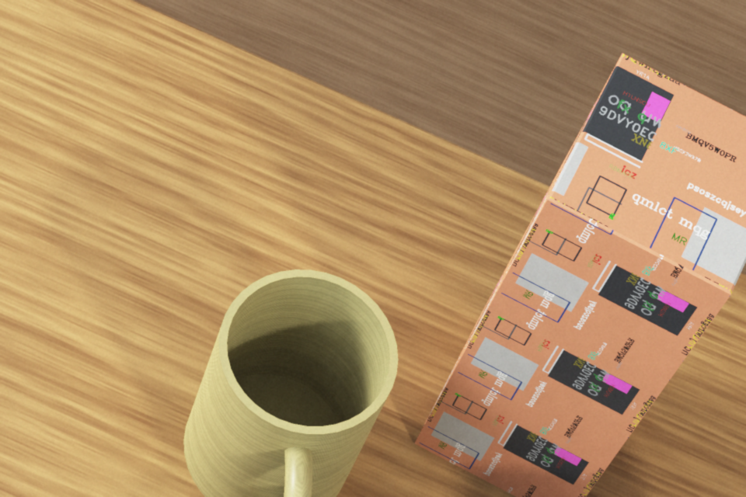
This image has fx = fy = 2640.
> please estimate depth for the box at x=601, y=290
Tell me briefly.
Close to 89.1 cm.
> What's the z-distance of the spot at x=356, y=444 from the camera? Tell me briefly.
Looks like 96.1 cm.
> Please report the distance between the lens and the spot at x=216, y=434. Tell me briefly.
Depth: 96.6 cm.
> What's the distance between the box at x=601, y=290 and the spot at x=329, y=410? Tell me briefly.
17.5 cm or so.
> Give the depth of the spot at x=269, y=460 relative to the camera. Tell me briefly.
About 95.4 cm from the camera.
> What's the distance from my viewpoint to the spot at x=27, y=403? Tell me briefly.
It's 101.0 cm away.
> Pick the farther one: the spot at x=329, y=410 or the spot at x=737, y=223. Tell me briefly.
The spot at x=329, y=410.
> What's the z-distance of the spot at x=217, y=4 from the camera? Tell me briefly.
196.0 cm from the camera.
